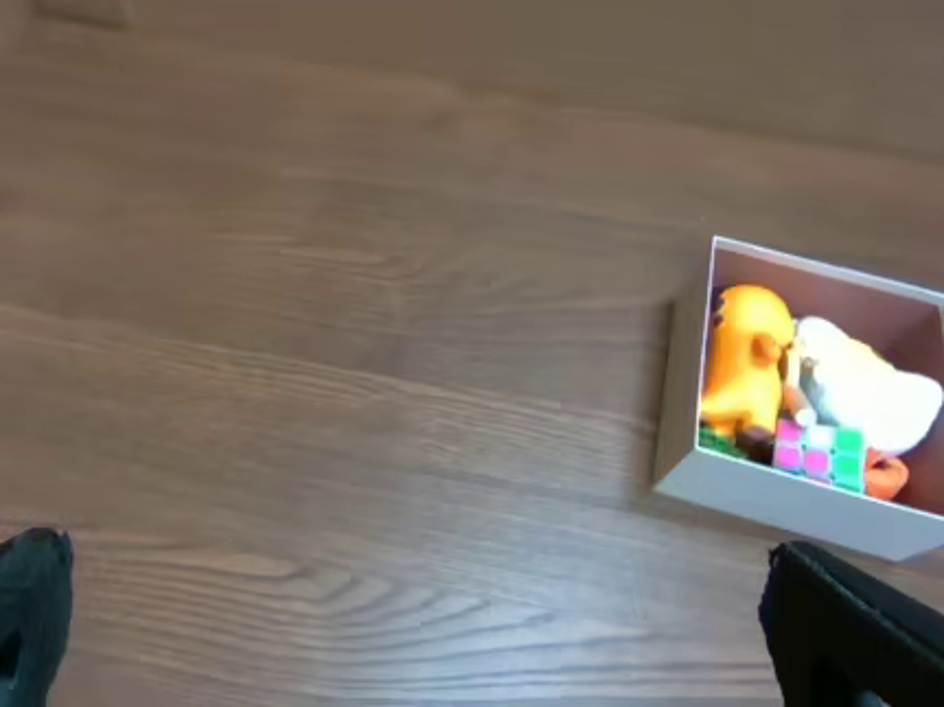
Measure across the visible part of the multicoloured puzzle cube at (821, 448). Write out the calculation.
True size: about 4.1 cm
Edge pixels: (817, 480), (824, 426)
Size in pixels = sqrt((824 - 817)^2 + (480 - 426)^2) = 54 px
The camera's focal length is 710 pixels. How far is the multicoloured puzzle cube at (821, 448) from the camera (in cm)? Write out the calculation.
Depth = focal length * true size / size in pixels = 710 * 4.1 / 54 = 53.9 cm
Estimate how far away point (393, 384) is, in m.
0.594
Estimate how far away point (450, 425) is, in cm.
57.8
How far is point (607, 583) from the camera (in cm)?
52.0
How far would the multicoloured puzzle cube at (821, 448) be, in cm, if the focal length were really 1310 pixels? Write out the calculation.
Depth = focal length * true size / size in pixels = 1310 * 4.1 / 54 = 99.5 cm
